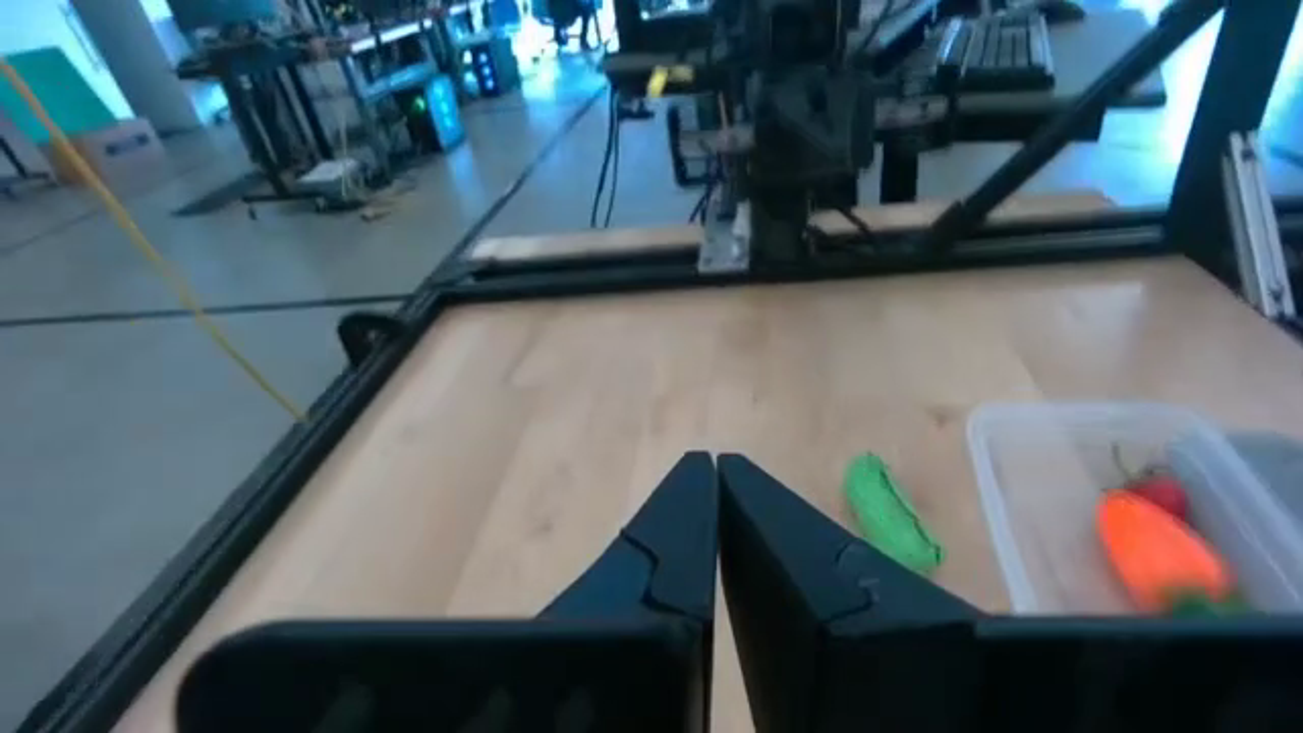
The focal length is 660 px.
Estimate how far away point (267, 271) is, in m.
3.287
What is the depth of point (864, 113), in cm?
40.8
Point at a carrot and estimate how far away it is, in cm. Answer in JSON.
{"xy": [1165, 560], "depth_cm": 29.6}
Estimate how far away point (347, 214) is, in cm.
393.6
